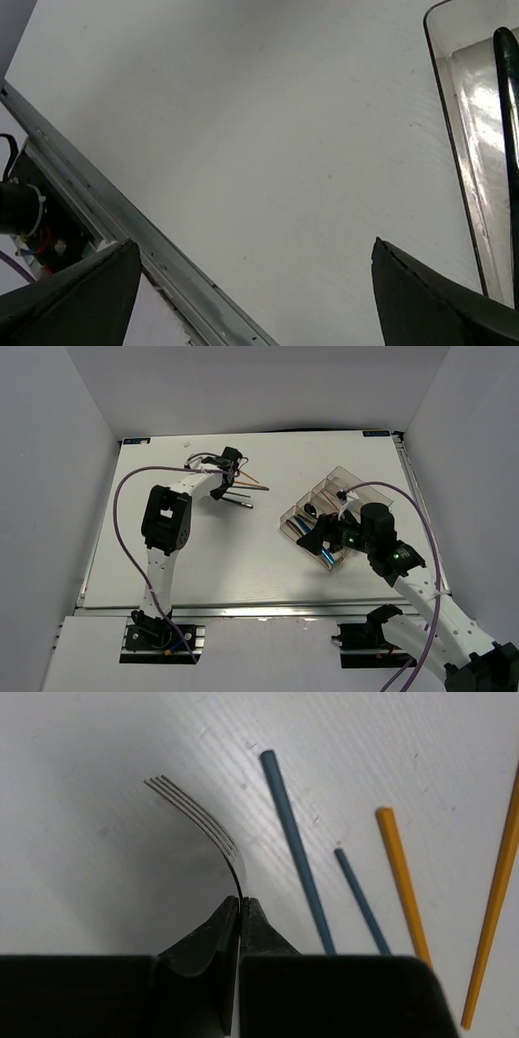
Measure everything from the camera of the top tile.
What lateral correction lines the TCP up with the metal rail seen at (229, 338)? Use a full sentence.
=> The sideways correction needed to align the end effector with the metal rail seen at (229, 338) is 3.2 cm left.
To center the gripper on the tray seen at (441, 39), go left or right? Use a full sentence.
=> Compared with the jaws, the tray seen at (441, 39) is off to the right.
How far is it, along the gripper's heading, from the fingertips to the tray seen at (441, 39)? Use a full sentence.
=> Ignoring sideways offset, the tray seen at (441, 39) is ahead of the fingertips along the gripper's axis by 20.4 cm.
